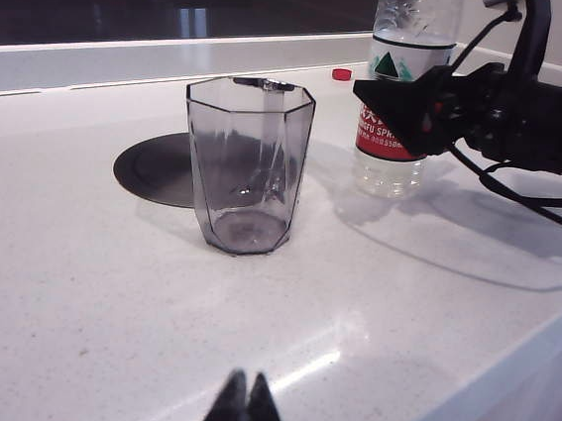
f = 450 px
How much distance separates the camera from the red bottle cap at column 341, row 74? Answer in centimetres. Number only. 75.3
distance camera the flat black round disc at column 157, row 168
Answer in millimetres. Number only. 409
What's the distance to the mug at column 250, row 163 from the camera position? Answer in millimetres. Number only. 270
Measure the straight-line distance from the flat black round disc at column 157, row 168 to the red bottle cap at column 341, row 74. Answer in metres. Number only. 0.447
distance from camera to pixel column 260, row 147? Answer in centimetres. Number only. 26.5
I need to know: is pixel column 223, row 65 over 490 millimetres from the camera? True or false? True
